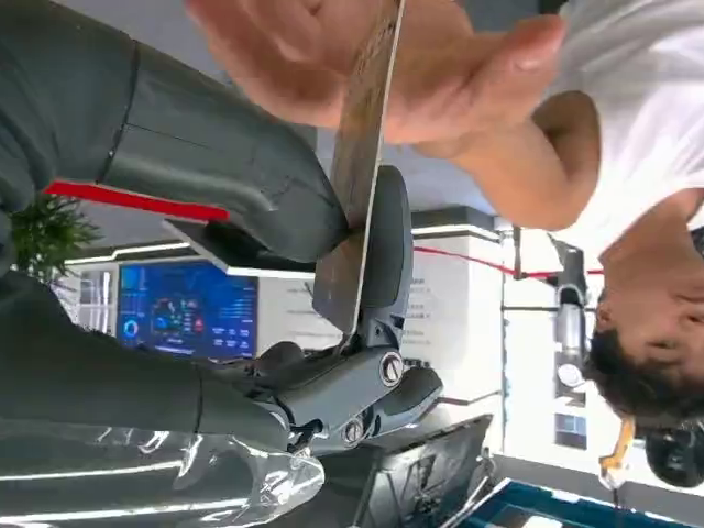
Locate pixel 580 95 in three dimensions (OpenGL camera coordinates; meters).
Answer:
(0.318, 0.235, -0.667)

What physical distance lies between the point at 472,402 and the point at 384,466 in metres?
2.704

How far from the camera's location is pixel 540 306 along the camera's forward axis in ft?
17.812

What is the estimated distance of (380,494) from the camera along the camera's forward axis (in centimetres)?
260.3

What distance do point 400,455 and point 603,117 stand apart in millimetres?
2358

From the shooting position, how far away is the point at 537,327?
530.2cm

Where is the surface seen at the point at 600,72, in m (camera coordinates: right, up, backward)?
(0.342, 0.265, -0.660)

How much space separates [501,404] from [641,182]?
5.087 metres

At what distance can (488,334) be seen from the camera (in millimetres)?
5304

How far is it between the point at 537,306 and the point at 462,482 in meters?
2.745

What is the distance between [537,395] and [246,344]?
138.46 inches

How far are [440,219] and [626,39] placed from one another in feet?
15.866

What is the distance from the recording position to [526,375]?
5.253 metres

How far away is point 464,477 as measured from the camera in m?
3.286

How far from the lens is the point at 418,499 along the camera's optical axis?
293.0 cm

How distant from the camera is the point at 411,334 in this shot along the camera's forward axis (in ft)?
17.779

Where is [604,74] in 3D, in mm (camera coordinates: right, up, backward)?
(346, 260, -656)

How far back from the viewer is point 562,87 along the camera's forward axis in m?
0.693
